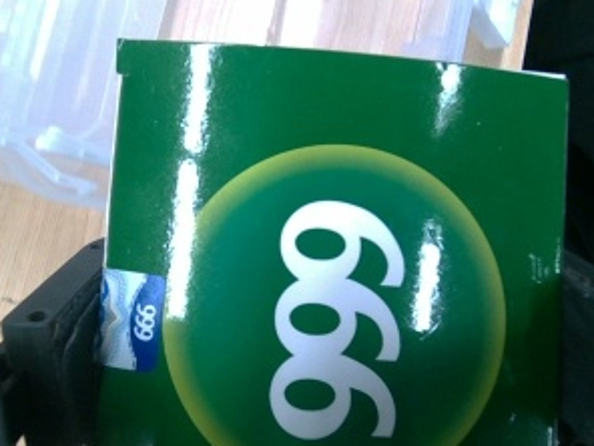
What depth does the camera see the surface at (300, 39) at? ~29.2cm.
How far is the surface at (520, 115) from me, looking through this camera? ~7.5cm.
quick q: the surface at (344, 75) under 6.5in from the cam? Yes.
